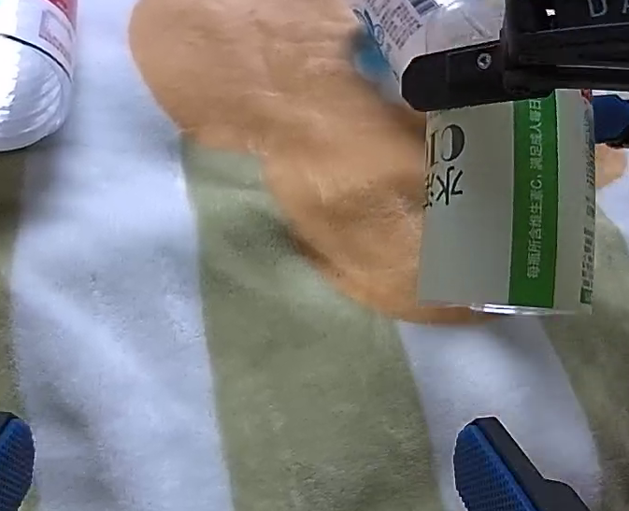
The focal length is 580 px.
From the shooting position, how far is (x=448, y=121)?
0.565ft

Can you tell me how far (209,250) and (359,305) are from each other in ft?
0.208

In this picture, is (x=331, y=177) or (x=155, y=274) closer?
(x=155, y=274)

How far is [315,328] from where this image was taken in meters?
0.223

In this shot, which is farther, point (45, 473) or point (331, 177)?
point (331, 177)

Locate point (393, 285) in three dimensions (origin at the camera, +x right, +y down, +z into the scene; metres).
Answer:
(0.033, 0.012, 0.240)

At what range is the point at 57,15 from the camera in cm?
22.5

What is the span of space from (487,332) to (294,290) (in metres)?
0.082

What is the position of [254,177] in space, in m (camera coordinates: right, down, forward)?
(-0.026, -0.034, 0.250)

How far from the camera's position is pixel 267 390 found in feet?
0.681

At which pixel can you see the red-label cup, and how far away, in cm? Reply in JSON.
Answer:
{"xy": [4, 40], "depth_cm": 19.6}

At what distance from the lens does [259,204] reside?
243 mm

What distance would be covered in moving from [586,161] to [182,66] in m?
0.205

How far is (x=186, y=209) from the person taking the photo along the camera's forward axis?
0.232 meters

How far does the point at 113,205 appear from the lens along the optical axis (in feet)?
0.739

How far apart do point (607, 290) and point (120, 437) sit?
222 millimetres

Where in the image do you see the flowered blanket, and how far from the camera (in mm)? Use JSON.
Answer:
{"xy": [153, 302], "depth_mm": 210}

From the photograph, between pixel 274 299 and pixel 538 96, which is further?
pixel 274 299

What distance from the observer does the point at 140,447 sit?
0.182m
